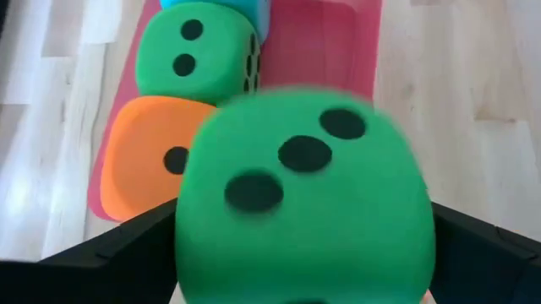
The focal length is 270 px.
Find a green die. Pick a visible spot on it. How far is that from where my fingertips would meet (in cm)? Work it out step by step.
Where the fingertips would meet: pixel (298, 202), depth ~ 11.0 cm
Green die: pixel (305, 223), depth ~ 7.2 cm
Forward = object depth - fingertip depth = 7.2 - 11.0 = -3.8 cm
Right of the fingertips ~ -0.1 cm
Down from the fingertips ~ -0.1 cm
Distance = sqrt(forward**2 + right**2 + down**2) = sqrt((-3.8)**2 + (-0.1)**2 + (-0.1)**2) = 3.8 cm
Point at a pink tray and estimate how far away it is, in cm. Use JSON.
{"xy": [319, 47], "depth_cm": 26.9}
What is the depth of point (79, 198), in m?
0.26
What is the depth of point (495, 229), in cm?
7.3
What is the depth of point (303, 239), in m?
0.07
